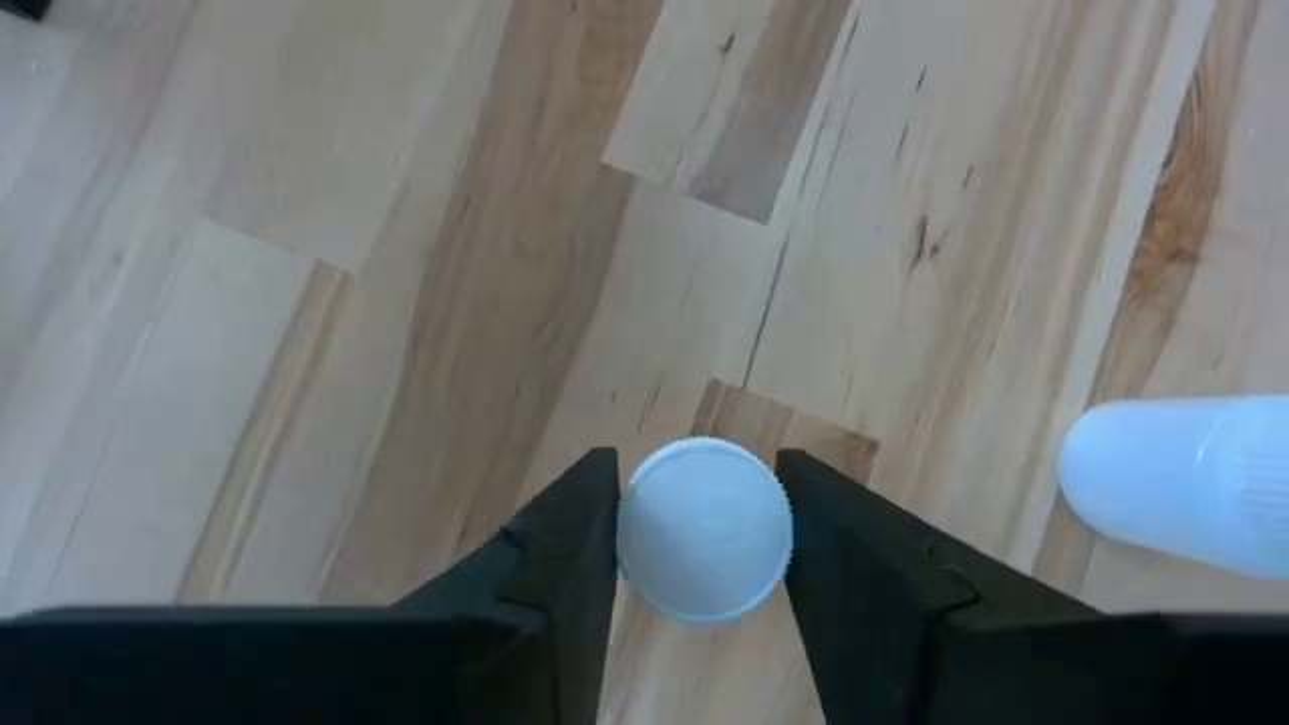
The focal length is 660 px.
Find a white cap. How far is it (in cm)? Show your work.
Pixel: (705, 516)
Edges: (704, 438), (704, 623)
Apparent size = 623 - 438 = 185 px
Actual size ~ 2.6 cm
Depth = focal length * actual size / apparent size = 660 * 2.6 / 185 = 9.3 cm
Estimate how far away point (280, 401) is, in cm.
15.7
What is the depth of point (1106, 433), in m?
0.15
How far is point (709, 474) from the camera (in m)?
0.10
